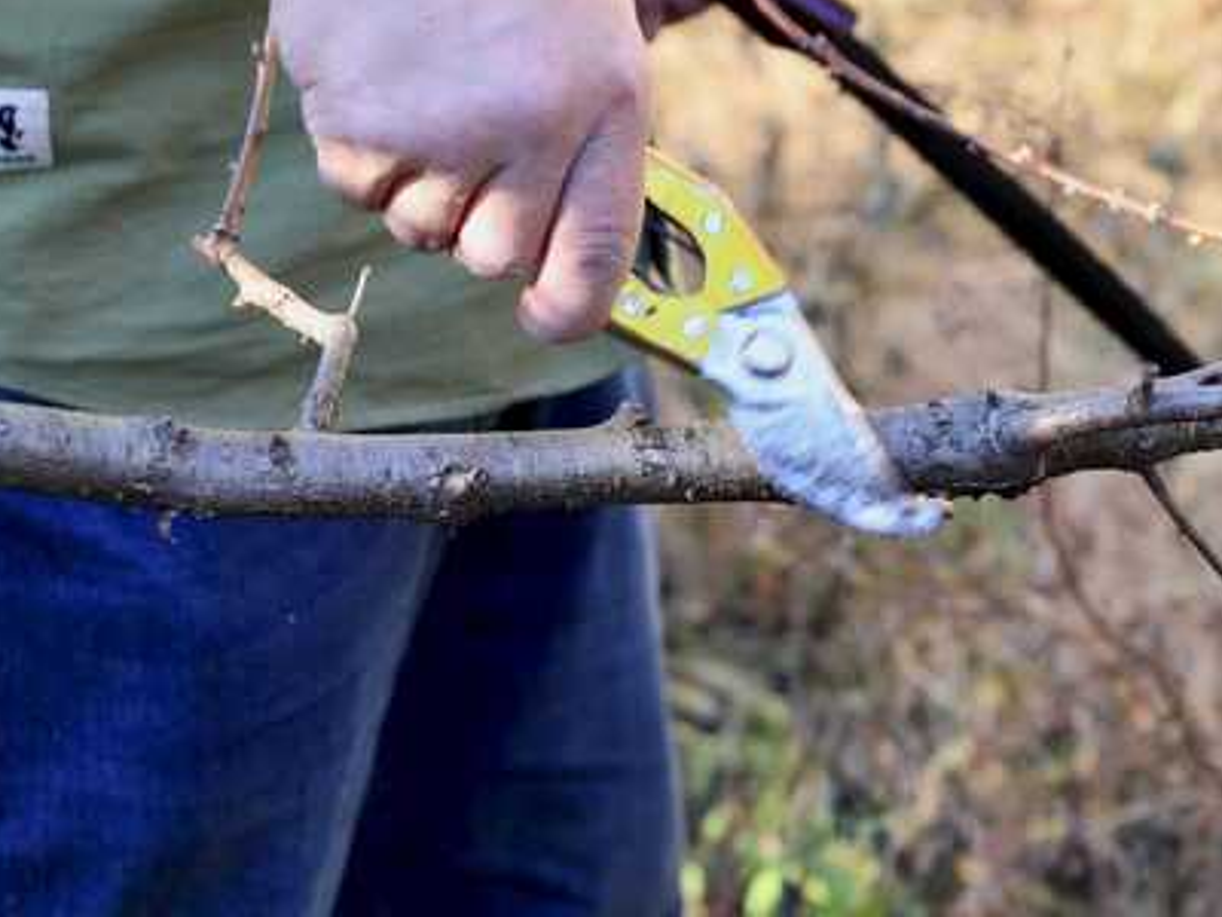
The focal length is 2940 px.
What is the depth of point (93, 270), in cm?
84.9
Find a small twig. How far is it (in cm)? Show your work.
Pixel: (261, 279)
Edges: (255, 47), (325, 429)
Size in the image = √((325 − 255)² + (429 − 47)²) = 388 px
True size ≈ 10.5 cm
Distance = focal length × true size ÷ size in the image = 2940 × 10.5 ÷ 388 = 79.6 cm
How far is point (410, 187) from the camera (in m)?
0.751
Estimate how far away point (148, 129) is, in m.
0.850
